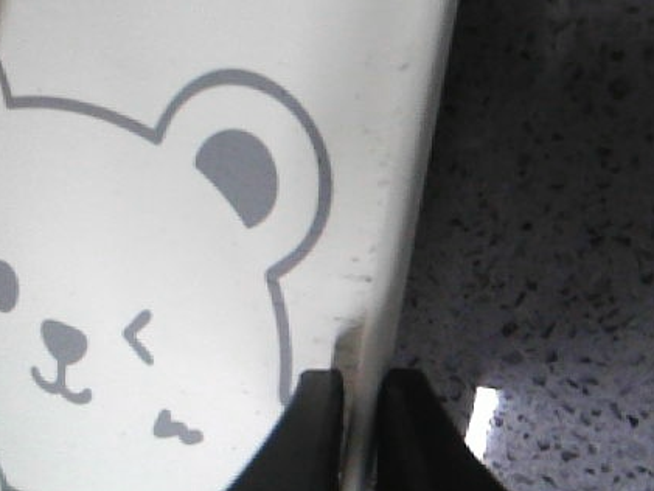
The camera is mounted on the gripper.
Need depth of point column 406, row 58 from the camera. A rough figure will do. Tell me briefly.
Roughly 12 centimetres from the viewpoint.
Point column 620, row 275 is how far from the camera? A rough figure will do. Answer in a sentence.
It's 12 centimetres away.
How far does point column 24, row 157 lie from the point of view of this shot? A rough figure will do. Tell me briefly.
15 centimetres, roughly.
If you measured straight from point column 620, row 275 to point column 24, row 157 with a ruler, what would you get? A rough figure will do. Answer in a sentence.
They're about 11 centimetres apart.
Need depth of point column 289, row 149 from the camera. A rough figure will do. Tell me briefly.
Roughly 13 centimetres.
